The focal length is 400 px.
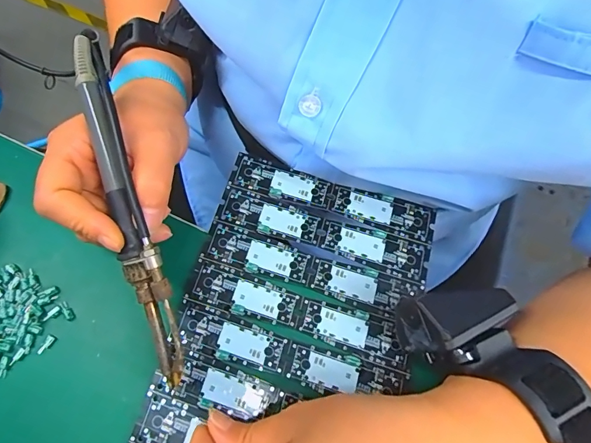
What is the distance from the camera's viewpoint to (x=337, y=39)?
7.50 inches

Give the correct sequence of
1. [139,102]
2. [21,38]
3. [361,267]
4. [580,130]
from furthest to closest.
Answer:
[21,38] → [361,267] → [139,102] → [580,130]

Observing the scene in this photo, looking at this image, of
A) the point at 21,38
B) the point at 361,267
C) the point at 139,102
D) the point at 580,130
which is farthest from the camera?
the point at 21,38

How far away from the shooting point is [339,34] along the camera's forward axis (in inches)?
7.46

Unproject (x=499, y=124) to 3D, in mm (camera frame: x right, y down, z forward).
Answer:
(84, -41, 179)

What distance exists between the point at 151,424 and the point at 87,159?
160mm

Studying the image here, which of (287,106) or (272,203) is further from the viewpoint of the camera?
(272,203)

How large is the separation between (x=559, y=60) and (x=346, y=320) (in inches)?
6.86

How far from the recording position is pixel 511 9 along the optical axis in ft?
0.54

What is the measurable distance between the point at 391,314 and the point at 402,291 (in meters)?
0.02

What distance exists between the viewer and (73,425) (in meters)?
0.23

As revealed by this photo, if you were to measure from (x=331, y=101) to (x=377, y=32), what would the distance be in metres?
0.04

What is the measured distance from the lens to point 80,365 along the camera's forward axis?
0.24m

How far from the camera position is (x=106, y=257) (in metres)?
0.26

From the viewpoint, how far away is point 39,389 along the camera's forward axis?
23.1 centimetres

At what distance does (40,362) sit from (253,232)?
0.16m

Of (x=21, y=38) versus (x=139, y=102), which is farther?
(x=21, y=38)

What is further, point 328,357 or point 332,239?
point 332,239

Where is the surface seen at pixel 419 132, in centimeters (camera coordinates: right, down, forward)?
(5.5, -4.1, 18.9)

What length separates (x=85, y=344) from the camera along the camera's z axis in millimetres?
242

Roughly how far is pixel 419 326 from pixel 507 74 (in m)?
0.13

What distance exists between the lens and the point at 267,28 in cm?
19.4

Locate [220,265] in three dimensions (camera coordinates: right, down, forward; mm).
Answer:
(-51, 30, 267)
